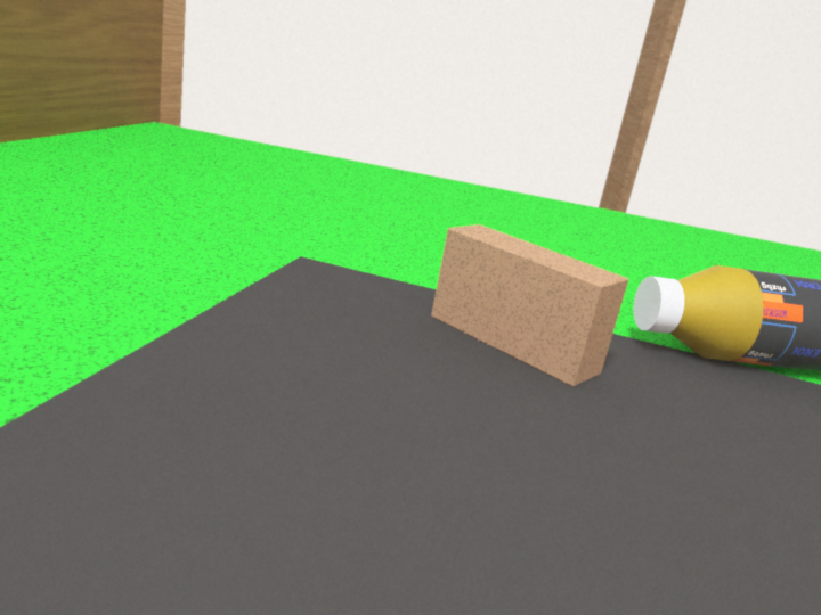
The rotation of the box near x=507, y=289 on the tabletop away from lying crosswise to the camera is 43 deg.
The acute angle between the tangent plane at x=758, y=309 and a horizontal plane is 62 deg.
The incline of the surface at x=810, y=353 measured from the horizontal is 71 deg.
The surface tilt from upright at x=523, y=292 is 0 deg.
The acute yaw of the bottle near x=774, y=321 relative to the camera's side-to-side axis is 5 deg.
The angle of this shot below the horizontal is 21 deg.
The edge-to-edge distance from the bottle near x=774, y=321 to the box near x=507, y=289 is 0.045 m.
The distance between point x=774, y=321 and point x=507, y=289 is 0.145 m.
